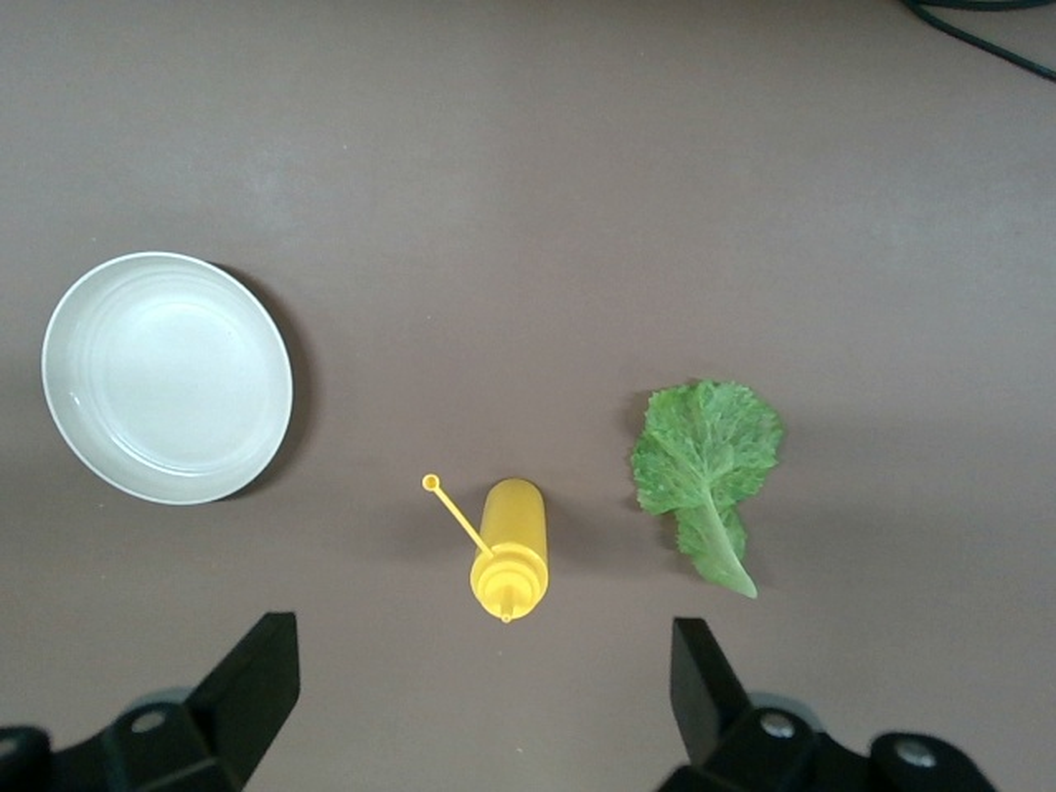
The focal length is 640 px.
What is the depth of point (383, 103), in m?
0.477
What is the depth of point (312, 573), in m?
0.548
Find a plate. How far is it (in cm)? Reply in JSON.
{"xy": [162, 362], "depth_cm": 51.3}
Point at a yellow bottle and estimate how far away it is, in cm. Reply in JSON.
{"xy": [507, 576], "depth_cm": 37.8}
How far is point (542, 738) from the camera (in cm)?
56.7
